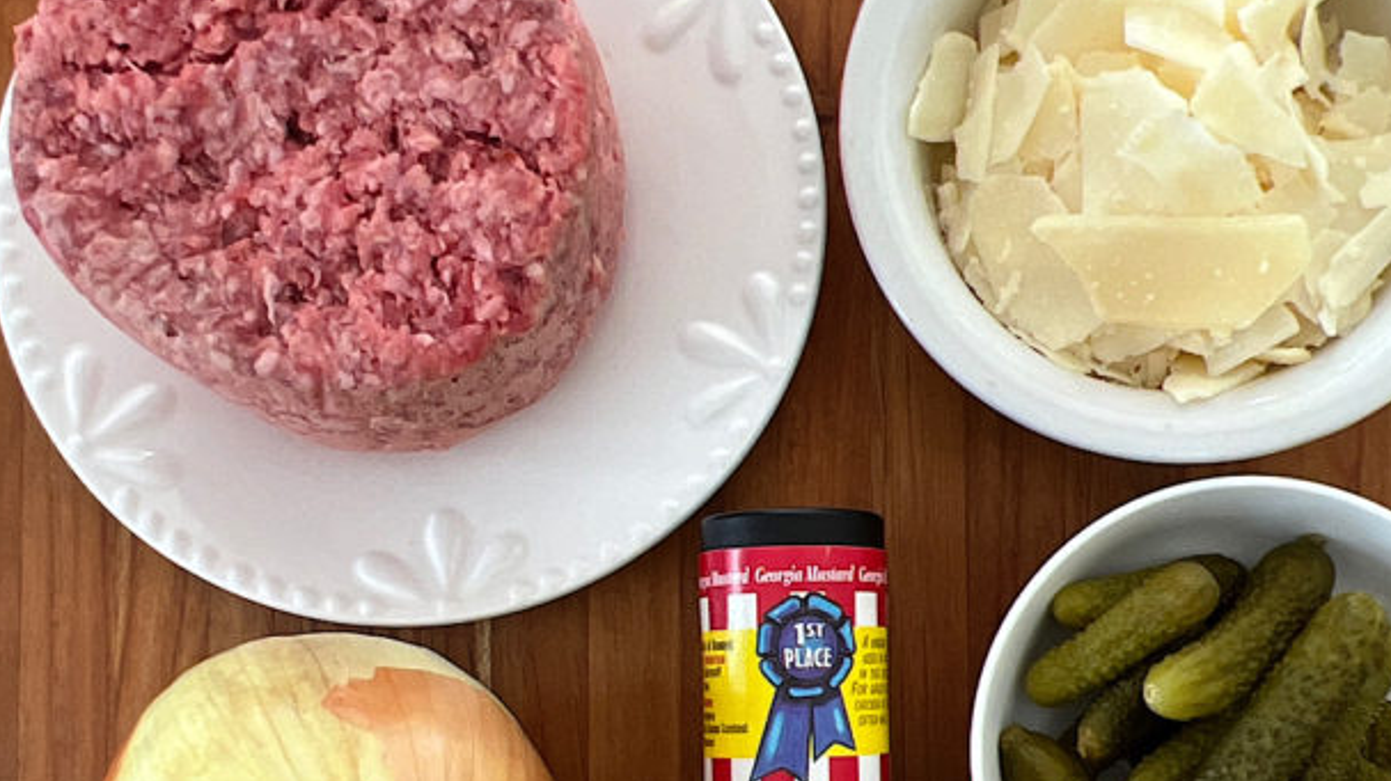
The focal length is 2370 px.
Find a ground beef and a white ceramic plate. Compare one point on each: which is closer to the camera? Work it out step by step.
Ground beef: at (324, 133), depth ≈ 41.9 cm
White ceramic plate: at (629, 369), depth ≈ 47.0 cm
Depths: 41.9 < 47.0
Answer: ground beef
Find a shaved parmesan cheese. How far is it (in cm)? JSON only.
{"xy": [1179, 138], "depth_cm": 42.6}
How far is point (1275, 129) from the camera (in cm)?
42.9
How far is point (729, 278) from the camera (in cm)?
46.8
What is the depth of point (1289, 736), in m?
0.431
